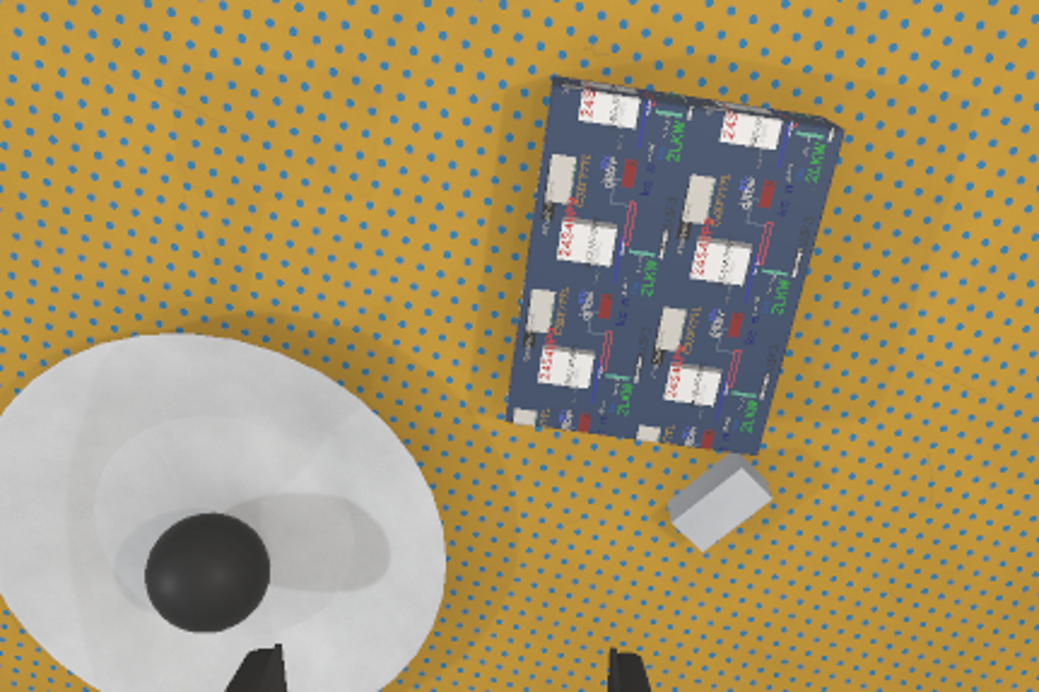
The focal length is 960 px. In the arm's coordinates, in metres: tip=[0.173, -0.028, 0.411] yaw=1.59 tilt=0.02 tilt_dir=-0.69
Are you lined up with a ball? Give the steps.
Ball: pixel (208, 572)
Going straight down, the gripper lands at: (526, 156)
Offset right in the picture ≈ -0.141 m
Offset up in the picture ≈ -0.176 m
Picture right, in the arm's axes = (cos(yaw), sin(yaw)) = (cos(1.59), sin(1.59)) = (-0.019, 1.000)
Picture up, in the arm's axes = (-sin(yaw), cos(yaw)) = (-1.000, -0.019)
Move = offset right * picture right + offset up * picture up = -0.141 * (-0.019, 1.000) + (-0.176) * (-1.000, -0.019) = (0.179, -0.138) m
Target = tip + move = (0.173, -0.028) + (0.179, -0.138) = (0.352, -0.166) m
Length of the move = sqrt(0.179^2 + (-0.138)^2) = 0.226 m
Lined up (within 0.02 m)? 0.226 >= 0.02, so no
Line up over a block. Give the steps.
Block: pixel (719, 500)
Going straight down, the gripper lands at: (526, 156)
Offset right in the picture ≈ 0.092 m
Offset up in the picture ≈ -0.155 m
Picture right, in the arm's axes = (cos(yaw), sin(yaw)) = (cos(1.59), sin(1.59)) = (-0.019, 1.000)
Picture up, in the arm's axes = (-sin(yaw), cos(yaw)) = (-1.000, -0.019)
Move = offset right * picture right + offset up * picture up = 0.092 * (-0.019, 1.000) + (-0.155) * (-1.000, -0.019) = (0.153, 0.095) m
Target = tip + move = (0.173, -0.028) + (0.153, 0.095) = (0.326, 0.067) m
Length of the move = sqrt(0.153^2 + 0.095^2) = 0.180 m
Lined up before the move (within 0.02 m)? 0.180 >= 0.02, so no
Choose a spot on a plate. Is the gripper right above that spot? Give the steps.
Plate: pixel (239, 459)
Going straight down, the gripper lands at: (526, 156)
Offset right in the picture ≈ -0.139 m
Offset up in the picture ≈ -0.145 m
Picture right, in the arm's axes = (cos(yaw), sin(yaw)) = (cos(1.59), sin(1.59)) = (-0.019, 1.000)
Picture up, in the arm's axes = (-sin(yaw), cos(yaw)) = (-1.000, -0.019)
Move = offset right * picture right + offset up * picture up = -0.139 * (-0.019, 1.000) + (-0.145) * (-1.000, -0.019) = (0.148, -0.136) m
Target = tip + move = (0.173, -0.028) + (0.148, -0.136) = (0.321, -0.164) m
Length of the move = sqrt(0.148^2 + (-0.136)^2) = 0.201 m
Lined up (within 0.02 m)? 0.201 >= 0.02, so no
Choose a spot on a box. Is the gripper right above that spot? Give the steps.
Box: pixel (666, 264)
Going straight down, the gripper lands at: (526, 156)
Offset right in the picture ≈ 0.057 m
Offset up in the picture ≈ -0.035 m
Picture right, in the arm's axes = (cos(yaw), sin(yaw)) = (cos(1.59), sin(1.59)) = (-0.019, 1.000)
Picture up, in the arm's axes = (-sin(yaw), cos(yaw)) = (-1.000, -0.019)
Move = offset right * picture right + offset up * picture up = 0.057 * (-0.019, 1.000) + (-0.035) * (-1.000, -0.019) = (0.034, 0.058) m
Target = tip + move = (0.173, -0.028) + (0.034, 0.058) = (0.207, 0.030) m
Length of the move = sqrt(0.034^2 + 0.058^2) = 0.067 m
Lined up (within 0.02 m)? 0.067 >= 0.02, so no
